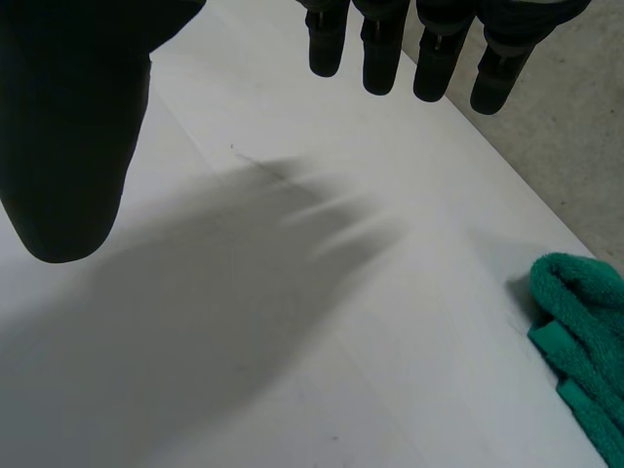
(1) What depth would a depth sensor at the camera report for the spot at (377, 364) in inches?
Solution: 7.2 inches.
(2) What depth would a depth sensor at the camera report for the spot at (313, 447) in inches?
Solution: 5.6 inches.
(3) What depth would a depth sensor at the camera report for the spot at (42, 292) in inches?
Solution: 4.7 inches.
(4) What depth would a depth sensor at the camera report for the spot at (366, 325) in inches?
Solution: 7.7 inches.
